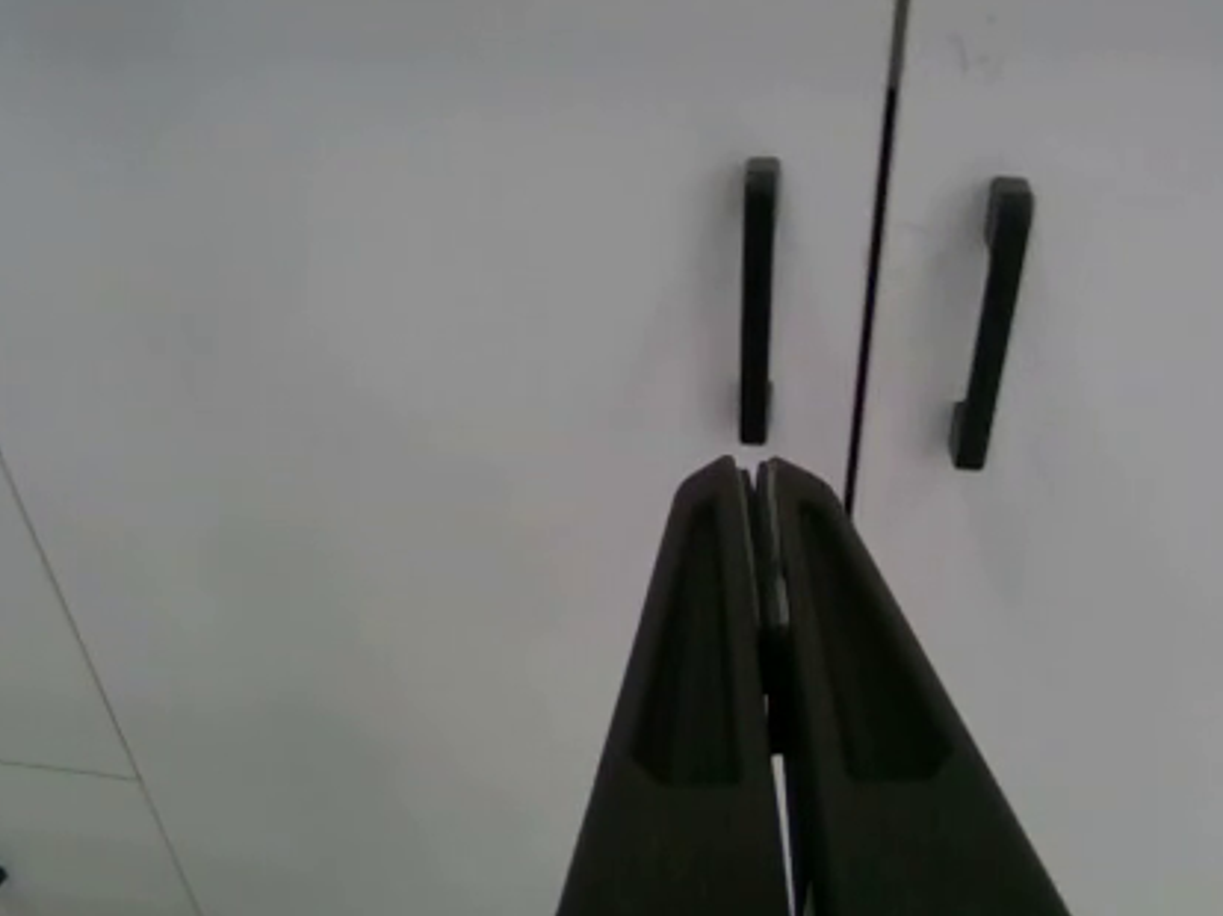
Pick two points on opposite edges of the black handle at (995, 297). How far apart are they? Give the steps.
True span ≈ 10.0 cm
Edges: (967, 469), (1015, 178)
Apparent span = √((1015 − 967)² + (469 − 178)²) = 295 px
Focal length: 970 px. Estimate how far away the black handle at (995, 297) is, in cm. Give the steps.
Depth = focal length × true span ÷ apparent span = 970 × 10.0 ÷ 295 = 32.9 cm
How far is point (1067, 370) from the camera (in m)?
0.35
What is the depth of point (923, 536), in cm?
39.5
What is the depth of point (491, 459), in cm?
41.1
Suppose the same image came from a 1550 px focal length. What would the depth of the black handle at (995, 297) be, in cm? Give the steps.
Depth = focal length × true span ÷ apparent span = 1550 × 10.0 ÷ 295 = 52.5 cm
